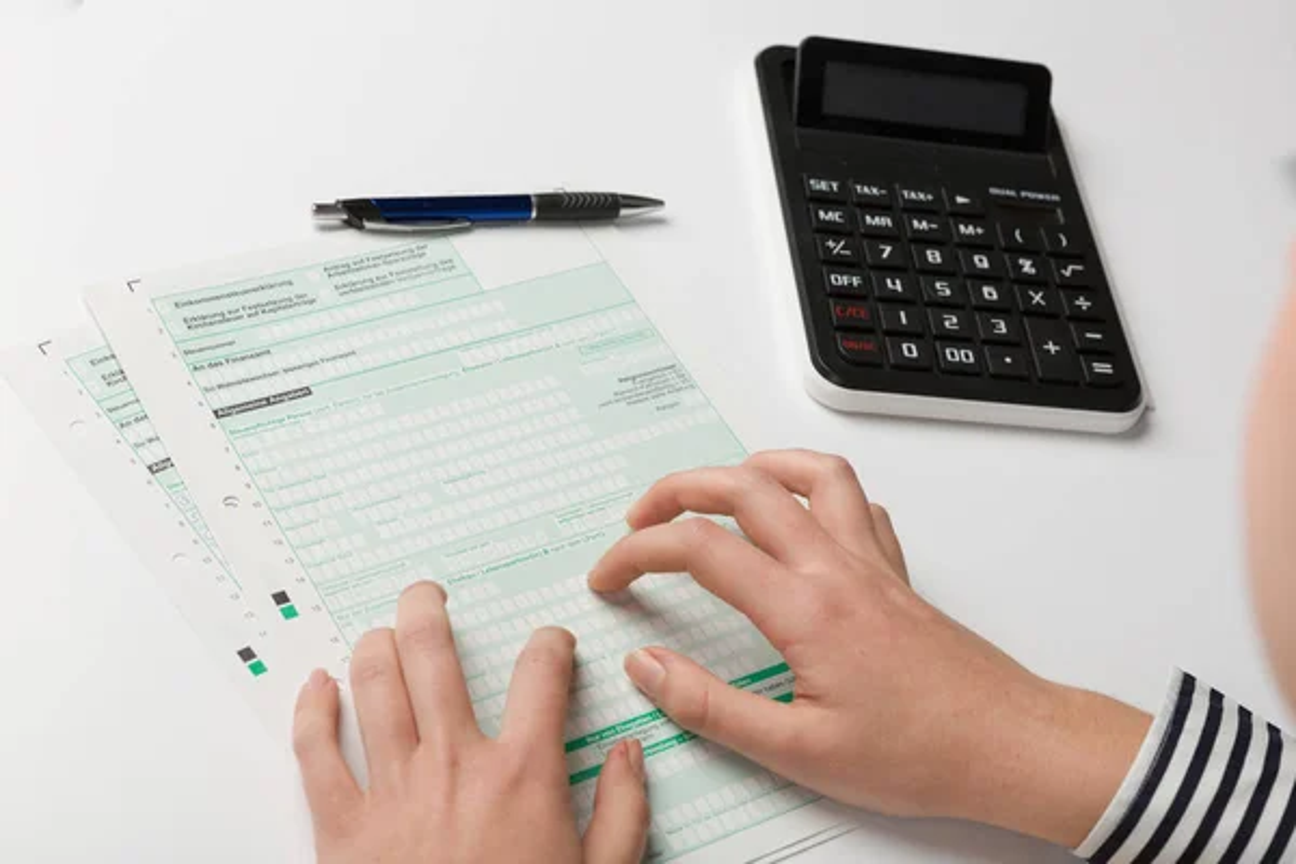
how far away is the pen at pixel (484, 210) from the camera in this shot
A rough figure will do. Tell me briefly. That's 32 inches.
Tell me how wide the calculator at pixel (942, 240) is. A rough figure will do. Tell me briefly. 5 inches
Can u tell how long the calculator at pixel (942, 240) is
A rough figure will do. Tell me briefly. I'd say 8 inches.
Roughly how long would you say the pen at pixel (484, 210) is? A rough figure will do. Tell me briefly. I'd put the pen at pixel (484, 210) at 5 inches.
